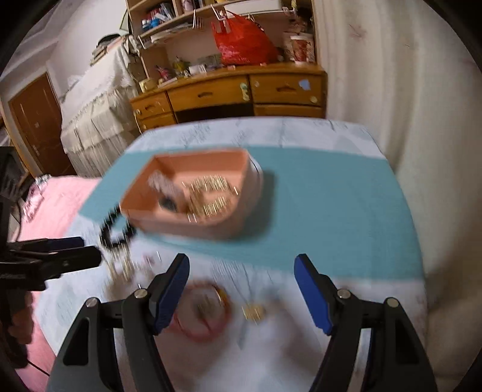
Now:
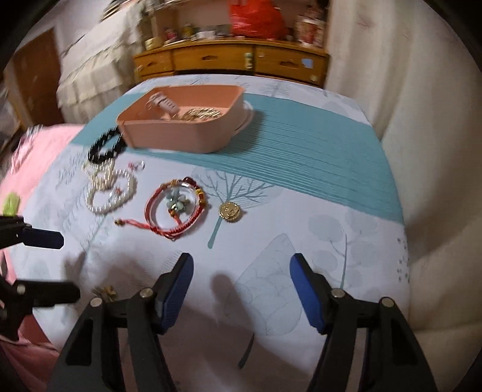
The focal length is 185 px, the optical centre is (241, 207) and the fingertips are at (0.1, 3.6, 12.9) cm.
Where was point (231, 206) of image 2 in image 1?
[255, 307]
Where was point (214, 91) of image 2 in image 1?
[218, 159]
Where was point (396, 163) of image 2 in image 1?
[416, 208]
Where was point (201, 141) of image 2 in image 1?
[215, 233]
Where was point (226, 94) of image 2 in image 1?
[232, 162]
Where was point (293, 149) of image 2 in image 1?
[312, 221]
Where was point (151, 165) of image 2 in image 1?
[167, 258]
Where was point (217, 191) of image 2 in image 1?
[238, 289]
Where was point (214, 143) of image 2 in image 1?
[229, 233]
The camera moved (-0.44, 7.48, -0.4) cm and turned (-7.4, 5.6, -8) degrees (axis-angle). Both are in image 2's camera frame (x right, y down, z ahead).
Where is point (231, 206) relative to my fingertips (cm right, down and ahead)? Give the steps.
Match in image 1: (255, 307)
Lens distortion: too large to triangulate
Depth by eye ~ 17.3 cm
Right of the camera = (x - centre x) * depth / focal length = (231 - 241) * 17.3 / 185 = -0.9 cm
Down from the camera = (y - centre y) * depth / focal length = (206 - 207) * 17.3 / 185 = -0.1 cm
Offset = (right, down, depth) - fingertips = (-0.9, -0.1, 17.3) - (0.1, 3.6, 12.9) = (-1.0, -3.7, 4.4) cm
Would the fingertips close on that exact spot? no
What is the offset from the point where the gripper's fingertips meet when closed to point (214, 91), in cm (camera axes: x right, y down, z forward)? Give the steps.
Match in image 1: (218, 159)
Lens distortion: too large to triangulate
Depth by eye ~ 26.1 cm
Right of the camera ~ -4.5 cm
Down from the camera ~ -19.3 cm
Offset = (right, down, depth) - fingertips = (-4.5, -19.3, 26.1) - (0.1, 3.6, 12.9) = (-4.6, -22.9, 13.2) cm
Would the fingertips close on that exact spot? no
